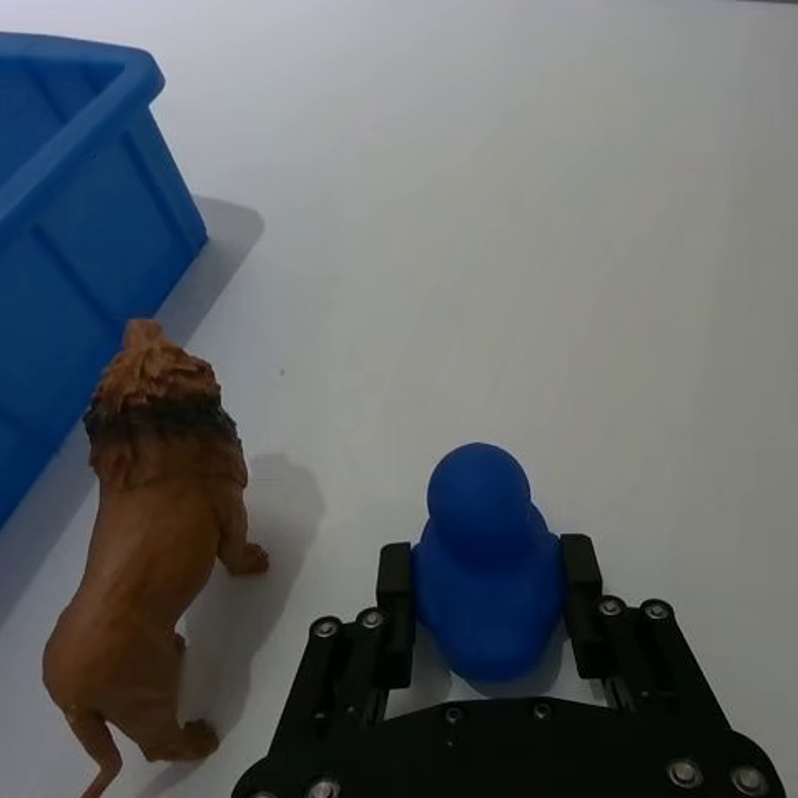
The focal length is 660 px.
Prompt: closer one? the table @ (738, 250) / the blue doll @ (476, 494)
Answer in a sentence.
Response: Measured from the camera, the closer of the table @ (738, 250) and the blue doll @ (476, 494) is the blue doll.

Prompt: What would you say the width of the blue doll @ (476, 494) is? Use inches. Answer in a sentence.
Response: To grasp the blue doll @ (476, 494), the gripper must open about 1.4 in.

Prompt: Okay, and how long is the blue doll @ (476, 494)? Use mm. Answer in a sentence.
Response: Measured end to end, the blue doll @ (476, 494) is approximately 56 mm.

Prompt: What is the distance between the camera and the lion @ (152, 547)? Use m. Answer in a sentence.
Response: The lion @ (152, 547) appears at a camera distance of 0.142 m.

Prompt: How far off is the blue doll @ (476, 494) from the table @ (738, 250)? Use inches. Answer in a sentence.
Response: Taking depth into account, the table @ (738, 250) and the blue doll @ (476, 494) are 6.3 in apart.

